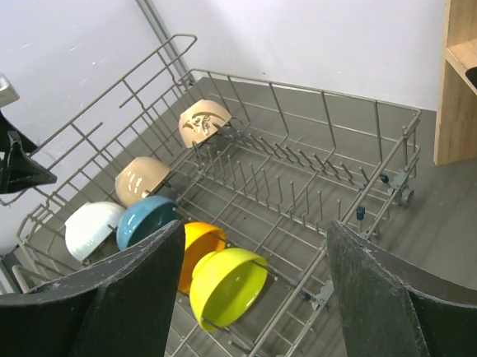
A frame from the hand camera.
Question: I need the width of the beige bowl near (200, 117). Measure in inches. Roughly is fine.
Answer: 4 inches

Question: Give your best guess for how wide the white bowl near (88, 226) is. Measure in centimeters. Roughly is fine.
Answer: 10 centimeters

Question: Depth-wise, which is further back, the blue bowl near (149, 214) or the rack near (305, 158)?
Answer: the rack

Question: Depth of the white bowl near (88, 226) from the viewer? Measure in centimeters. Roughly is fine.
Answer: 54 centimeters

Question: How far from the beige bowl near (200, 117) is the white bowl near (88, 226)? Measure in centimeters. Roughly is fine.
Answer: 28 centimeters

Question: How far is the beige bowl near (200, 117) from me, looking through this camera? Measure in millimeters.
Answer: 626 millimeters

